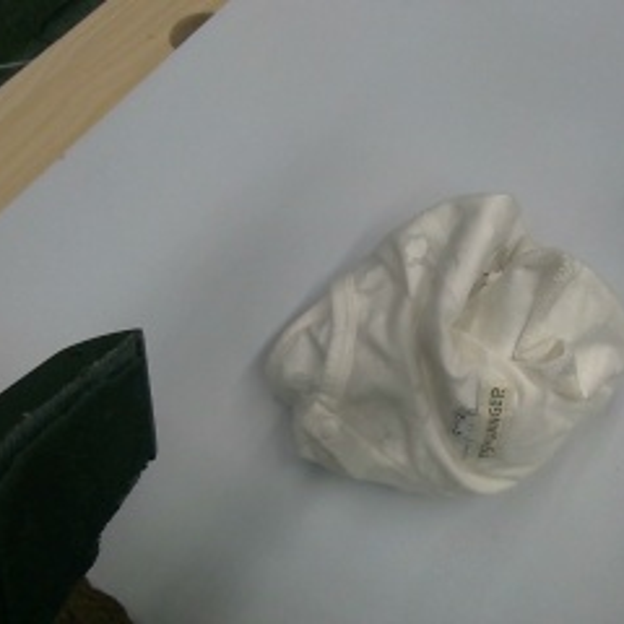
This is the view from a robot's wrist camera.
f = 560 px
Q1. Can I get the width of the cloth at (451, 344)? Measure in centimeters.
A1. 13.4 cm

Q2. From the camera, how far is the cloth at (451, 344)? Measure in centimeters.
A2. 21.0 cm

